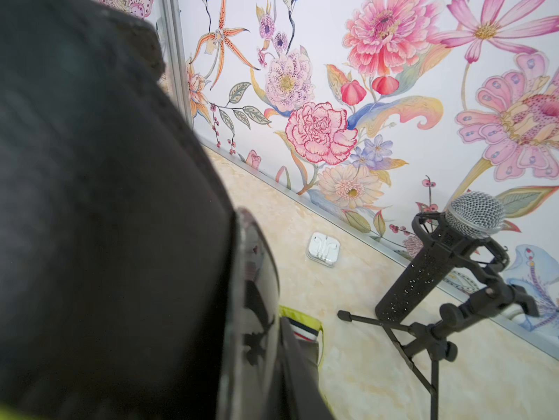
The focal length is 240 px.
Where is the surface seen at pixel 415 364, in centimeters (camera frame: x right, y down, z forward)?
(19.7, 21.1, 37.8)

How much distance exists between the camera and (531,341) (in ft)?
1.49

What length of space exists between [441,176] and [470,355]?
26.5 centimetres

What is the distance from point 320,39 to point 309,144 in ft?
0.60

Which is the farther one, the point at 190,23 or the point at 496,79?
the point at 190,23

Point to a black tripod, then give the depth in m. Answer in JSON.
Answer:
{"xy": [453, 319], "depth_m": 0.274}

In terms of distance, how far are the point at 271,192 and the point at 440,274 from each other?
358 mm

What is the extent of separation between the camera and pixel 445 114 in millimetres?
373

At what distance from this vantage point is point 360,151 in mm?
470

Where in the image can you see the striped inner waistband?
[305,328]

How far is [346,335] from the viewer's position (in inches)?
15.59

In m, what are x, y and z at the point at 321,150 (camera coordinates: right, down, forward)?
(0.087, -0.120, 0.515)

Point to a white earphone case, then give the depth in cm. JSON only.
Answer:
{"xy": [322, 249], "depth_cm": 48.1}

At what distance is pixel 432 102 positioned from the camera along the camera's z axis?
373mm

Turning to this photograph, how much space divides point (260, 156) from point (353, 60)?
11.94 inches

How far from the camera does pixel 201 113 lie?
67.7 centimetres

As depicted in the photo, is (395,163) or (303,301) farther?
(395,163)

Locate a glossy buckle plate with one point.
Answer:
(254, 291)

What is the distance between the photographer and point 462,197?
0.975ft

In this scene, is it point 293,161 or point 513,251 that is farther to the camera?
point 293,161

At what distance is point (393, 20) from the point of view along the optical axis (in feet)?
1.14
